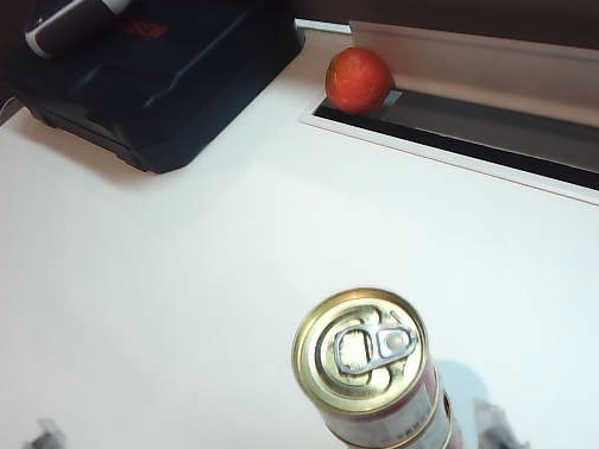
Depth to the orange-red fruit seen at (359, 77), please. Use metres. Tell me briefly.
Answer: Around 0.566 meters.
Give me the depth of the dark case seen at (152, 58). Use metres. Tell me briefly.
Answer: Close to 0.660 meters.
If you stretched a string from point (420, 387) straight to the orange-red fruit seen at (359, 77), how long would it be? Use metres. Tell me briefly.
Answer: Close to 0.422 meters.
